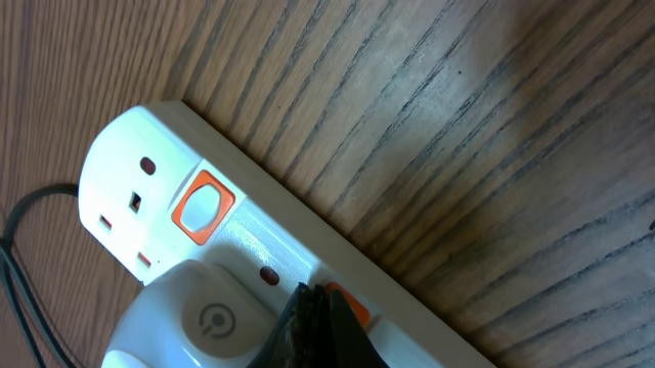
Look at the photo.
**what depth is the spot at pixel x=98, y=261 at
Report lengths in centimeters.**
19.1

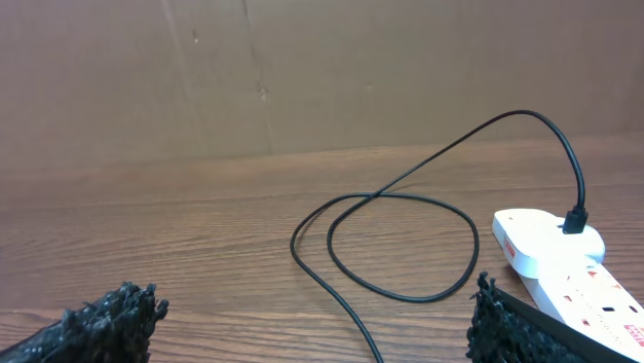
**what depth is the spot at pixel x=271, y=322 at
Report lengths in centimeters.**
30.7

